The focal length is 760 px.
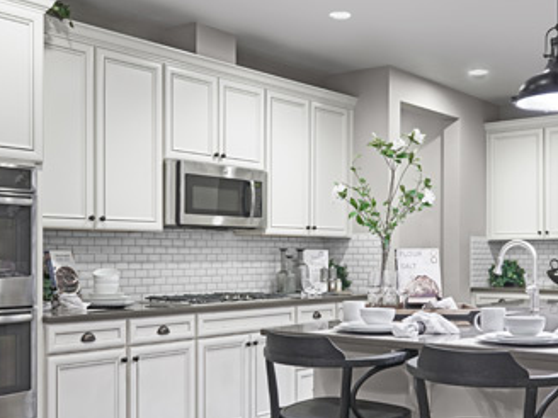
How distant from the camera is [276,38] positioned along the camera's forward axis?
5819 millimetres

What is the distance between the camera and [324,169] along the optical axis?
6311 millimetres

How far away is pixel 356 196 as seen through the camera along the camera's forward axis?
21.5 feet

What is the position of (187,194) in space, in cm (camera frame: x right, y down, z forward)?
(-60, -9, 516)

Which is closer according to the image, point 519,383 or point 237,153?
point 519,383

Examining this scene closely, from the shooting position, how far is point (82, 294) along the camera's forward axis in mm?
4907

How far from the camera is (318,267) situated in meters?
6.21

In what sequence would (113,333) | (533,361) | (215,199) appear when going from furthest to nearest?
(215,199), (113,333), (533,361)

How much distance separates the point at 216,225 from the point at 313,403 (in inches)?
97.2

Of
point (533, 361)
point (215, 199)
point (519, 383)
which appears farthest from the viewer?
point (215, 199)

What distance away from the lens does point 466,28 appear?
5.41 metres

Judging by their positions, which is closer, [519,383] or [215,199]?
[519,383]

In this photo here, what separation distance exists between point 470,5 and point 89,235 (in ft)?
9.43

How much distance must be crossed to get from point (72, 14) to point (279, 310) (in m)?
2.38

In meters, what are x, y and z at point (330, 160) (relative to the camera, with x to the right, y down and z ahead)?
(0.44, -0.40, 6.39)

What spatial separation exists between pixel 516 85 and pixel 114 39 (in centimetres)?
399

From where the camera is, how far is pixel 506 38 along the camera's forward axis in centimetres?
563

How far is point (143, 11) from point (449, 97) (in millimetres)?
3235

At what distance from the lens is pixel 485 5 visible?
4.96m

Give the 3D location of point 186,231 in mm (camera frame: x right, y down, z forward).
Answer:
(-668, 172, 5623)

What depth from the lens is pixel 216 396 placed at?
488 centimetres

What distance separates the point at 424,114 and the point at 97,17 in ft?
10.9

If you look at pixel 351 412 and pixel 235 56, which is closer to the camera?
pixel 351 412
